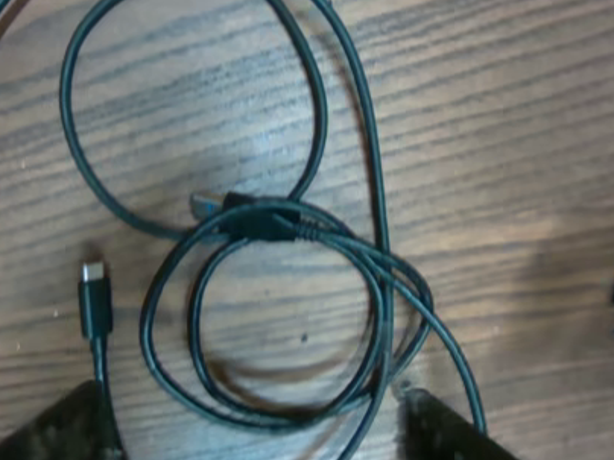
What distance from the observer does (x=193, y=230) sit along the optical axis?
18.4 centimetres

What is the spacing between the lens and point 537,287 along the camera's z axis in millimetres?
228

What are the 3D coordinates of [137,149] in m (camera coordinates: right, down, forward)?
(-0.066, -0.031, 0.186)

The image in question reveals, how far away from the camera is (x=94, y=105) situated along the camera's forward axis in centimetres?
18.2

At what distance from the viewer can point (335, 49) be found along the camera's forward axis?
200 millimetres

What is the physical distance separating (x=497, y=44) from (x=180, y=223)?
15.2cm

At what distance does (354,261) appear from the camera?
205 mm

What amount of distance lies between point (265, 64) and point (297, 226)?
0.216 feet

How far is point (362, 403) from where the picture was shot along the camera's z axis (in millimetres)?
213

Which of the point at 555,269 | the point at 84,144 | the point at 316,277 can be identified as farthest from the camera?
the point at 555,269

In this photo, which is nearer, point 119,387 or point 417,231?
point 119,387

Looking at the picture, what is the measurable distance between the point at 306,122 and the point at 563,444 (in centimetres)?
19.0

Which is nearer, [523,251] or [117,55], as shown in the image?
[117,55]

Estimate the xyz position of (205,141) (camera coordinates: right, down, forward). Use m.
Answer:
(-0.040, -0.035, 0.192)

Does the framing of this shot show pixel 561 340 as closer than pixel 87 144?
No

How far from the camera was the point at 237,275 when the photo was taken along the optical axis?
0.199 m

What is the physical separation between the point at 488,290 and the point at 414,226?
0.148ft

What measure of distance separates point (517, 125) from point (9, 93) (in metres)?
0.205

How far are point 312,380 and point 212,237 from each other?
0.244ft

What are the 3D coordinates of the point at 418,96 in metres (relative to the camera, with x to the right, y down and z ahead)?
(0.045, -0.055, 0.209)

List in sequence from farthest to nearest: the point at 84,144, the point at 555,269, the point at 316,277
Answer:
the point at 555,269 → the point at 316,277 → the point at 84,144

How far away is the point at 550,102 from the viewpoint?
22.2 centimetres

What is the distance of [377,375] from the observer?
0.213 metres
